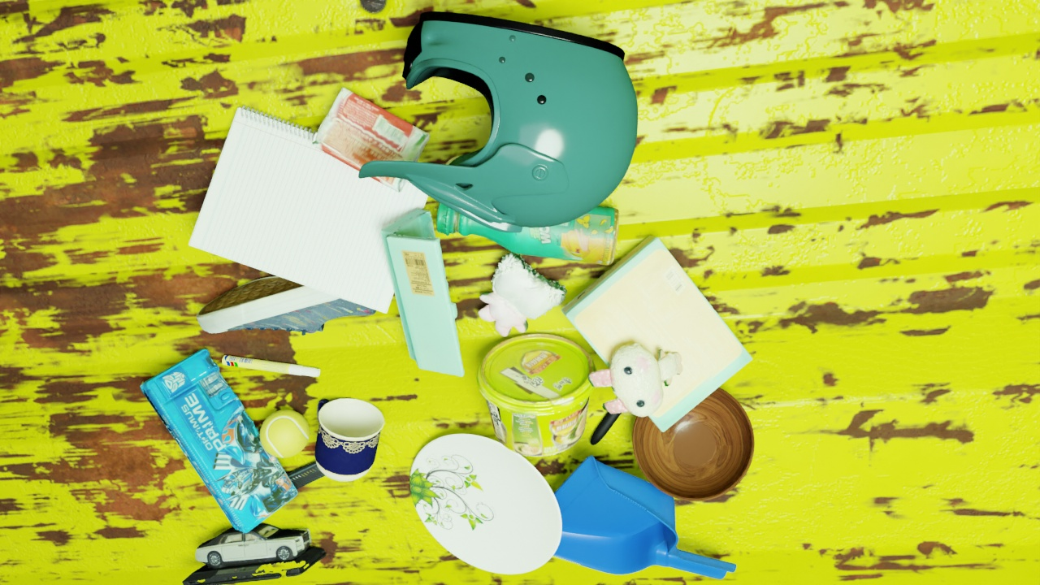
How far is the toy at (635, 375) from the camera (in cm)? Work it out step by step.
Endpoints: (589, 374), (679, 373)
Actual size ≈ 10.3 cm
Size in pixels = √((679 - 589)² + (374 - 373)²) = 90 px
Focal length ≈ 750 px
Distance = focal length · actual size / size in pixels = 750 · 10.3 / 90 = 85.8 cm
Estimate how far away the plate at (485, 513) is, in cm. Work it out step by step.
Endpoints: (415, 508), (560, 508)
Actual size ≈ 20.2 cm
Size in pixels = 560 - 415 = 145 px
Distance = focal length · actual size / size in pixels = 750 · 20.2 / 145 = 104.5 cm
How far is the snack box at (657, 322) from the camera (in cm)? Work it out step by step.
Endpoints: (607, 271), (709, 395)
Actual size ≈ 19.4 cm
Size in pixels = √((709 - 607)² + (395 - 271)²) = 161 px
Distance = focal length · actual size / size in pixels = 750 · 19.4 / 161 = 90.4 cm
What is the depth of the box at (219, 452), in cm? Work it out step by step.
Endpoints: (172, 366), (269, 516)
Actual size ≈ 25.0 cm
Size in pixels = √((269 - 172)² + (516 - 366)²) = 179 px
Distance = focal length · actual size / size in pixels = 750 · 25.0 / 179 = 104.7 cm
